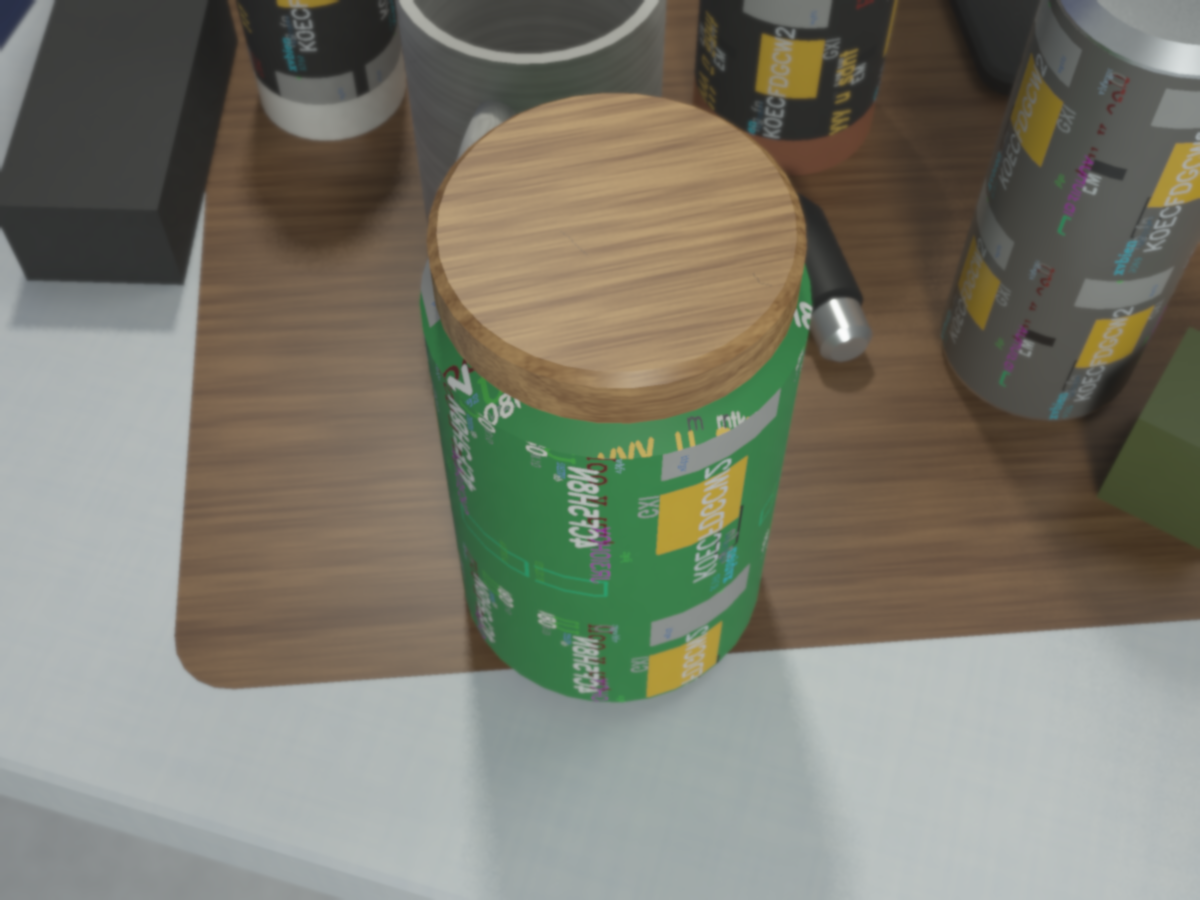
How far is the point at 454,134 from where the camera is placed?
15.44 inches

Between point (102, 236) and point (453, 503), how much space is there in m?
0.154

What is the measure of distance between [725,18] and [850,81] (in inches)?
1.60

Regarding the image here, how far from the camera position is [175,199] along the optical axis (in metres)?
0.437

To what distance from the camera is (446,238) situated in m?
0.281

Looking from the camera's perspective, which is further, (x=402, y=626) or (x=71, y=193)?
(x=71, y=193)

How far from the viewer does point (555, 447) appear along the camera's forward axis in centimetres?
28.1

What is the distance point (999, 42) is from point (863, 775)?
243 mm

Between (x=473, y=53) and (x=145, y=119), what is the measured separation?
0.121 meters

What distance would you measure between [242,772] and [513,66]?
0.178 m

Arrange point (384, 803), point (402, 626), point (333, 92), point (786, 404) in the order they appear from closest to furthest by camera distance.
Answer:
point (786, 404)
point (384, 803)
point (402, 626)
point (333, 92)

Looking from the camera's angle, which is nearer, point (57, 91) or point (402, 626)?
point (402, 626)

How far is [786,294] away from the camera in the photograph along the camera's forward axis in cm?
27.6

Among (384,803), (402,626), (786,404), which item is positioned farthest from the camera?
(402,626)

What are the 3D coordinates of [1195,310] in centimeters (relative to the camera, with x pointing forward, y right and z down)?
(44.4, 16.8, -3.9)

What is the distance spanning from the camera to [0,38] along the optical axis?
3.197 ft

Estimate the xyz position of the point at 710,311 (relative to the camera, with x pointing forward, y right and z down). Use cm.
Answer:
(27.3, 1.9, -2.4)

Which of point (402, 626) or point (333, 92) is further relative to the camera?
point (333, 92)

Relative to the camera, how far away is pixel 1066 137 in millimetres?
340

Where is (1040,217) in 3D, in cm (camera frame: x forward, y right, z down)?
(36.1, 10.1, -5.4)

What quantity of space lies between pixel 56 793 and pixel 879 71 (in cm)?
29.6

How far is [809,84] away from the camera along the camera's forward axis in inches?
17.25

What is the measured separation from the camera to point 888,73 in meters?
0.493
